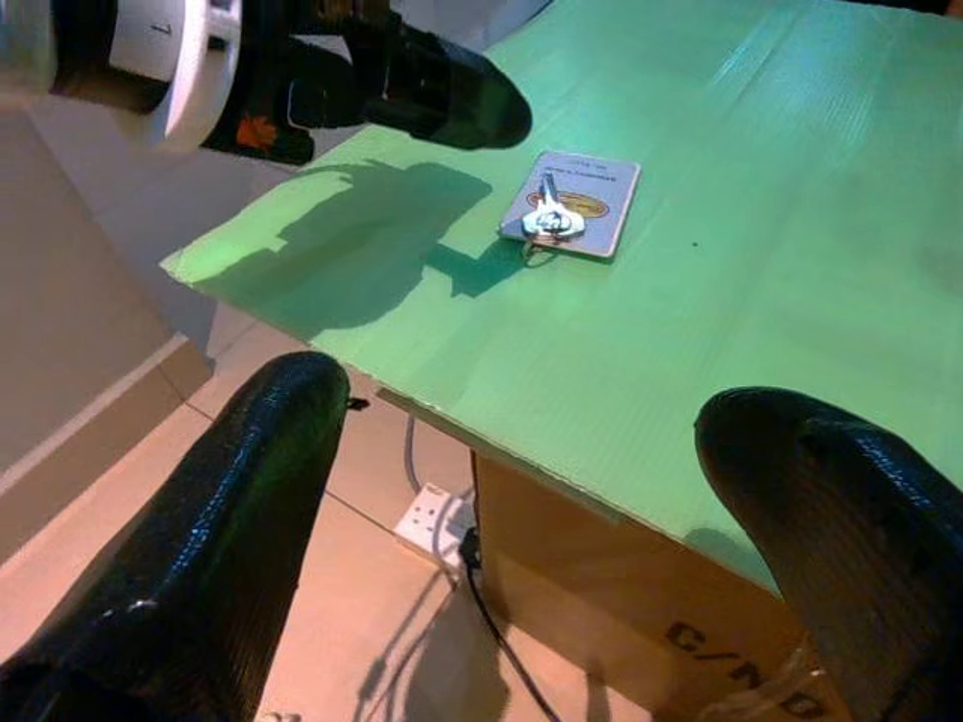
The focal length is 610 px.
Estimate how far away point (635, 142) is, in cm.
32.0
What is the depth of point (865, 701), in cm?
6.9
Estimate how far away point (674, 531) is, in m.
0.178
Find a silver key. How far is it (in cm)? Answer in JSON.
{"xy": [552, 221], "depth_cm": 26.4}
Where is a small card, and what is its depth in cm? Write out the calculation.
Position in the image: (596, 188)
Edge pixels: (522, 190), (626, 212)
Size in pixels = sqrt((626 - 522)**2 + (212 - 190)**2) = 106 px
Physical size ~ 4.9 cm
Depth = focal length * physical size / size in pixels = 610 * 4.9 / 106 = 28.2 cm
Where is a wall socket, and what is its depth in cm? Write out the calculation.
Position in the image: (432, 527)
Edge pixels: (423, 556), (456, 495)
Size in pixels = sqrt((456 - 423)**2 + (556 - 495)**2) = 69 px
Physical size ~ 8.6 cm
Depth = focal length * physical size / size in pixels = 610 * 8.6 / 69 = 76.0 cm
